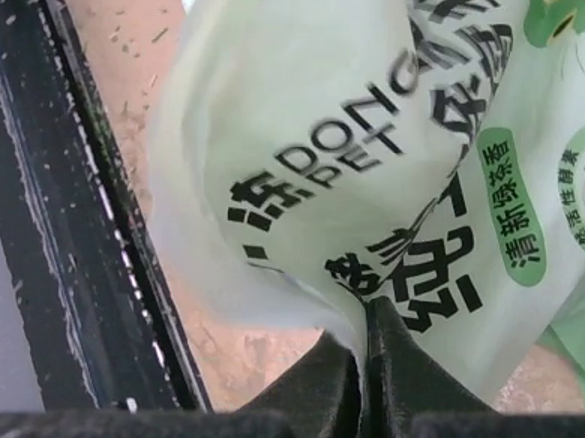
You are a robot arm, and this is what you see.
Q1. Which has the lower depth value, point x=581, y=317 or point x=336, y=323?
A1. point x=336, y=323

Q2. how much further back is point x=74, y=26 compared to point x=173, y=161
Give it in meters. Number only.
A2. 0.383

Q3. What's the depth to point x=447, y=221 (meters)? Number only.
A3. 0.153

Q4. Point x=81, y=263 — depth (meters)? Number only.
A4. 0.430

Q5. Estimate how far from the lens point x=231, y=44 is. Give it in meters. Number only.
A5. 0.105

